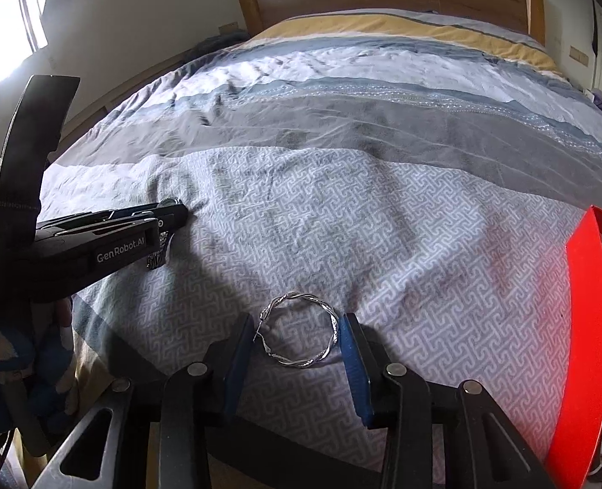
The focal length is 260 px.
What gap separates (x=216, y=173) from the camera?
20.7 cm

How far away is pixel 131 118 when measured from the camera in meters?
0.507

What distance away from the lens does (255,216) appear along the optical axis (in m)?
0.165

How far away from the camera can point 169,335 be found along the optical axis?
0.394ft

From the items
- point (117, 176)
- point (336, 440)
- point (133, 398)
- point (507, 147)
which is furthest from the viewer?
point (117, 176)

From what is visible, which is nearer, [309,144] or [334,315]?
[334,315]

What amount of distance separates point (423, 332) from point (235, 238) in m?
0.117

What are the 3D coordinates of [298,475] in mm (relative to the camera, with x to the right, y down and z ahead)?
(-1, 89, 72)

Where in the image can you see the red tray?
(588, 325)

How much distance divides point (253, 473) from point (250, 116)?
0.330 metres

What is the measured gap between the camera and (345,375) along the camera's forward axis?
98mm

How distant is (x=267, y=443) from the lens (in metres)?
0.083

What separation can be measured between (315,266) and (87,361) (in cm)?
16.3

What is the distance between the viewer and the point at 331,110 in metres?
0.254

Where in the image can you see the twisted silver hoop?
(300,330)

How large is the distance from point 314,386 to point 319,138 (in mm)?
182

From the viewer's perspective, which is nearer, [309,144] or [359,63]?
[309,144]

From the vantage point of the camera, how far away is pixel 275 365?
10.5cm

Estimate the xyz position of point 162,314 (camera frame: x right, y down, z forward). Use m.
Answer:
(-0.078, 0.039, 0.129)
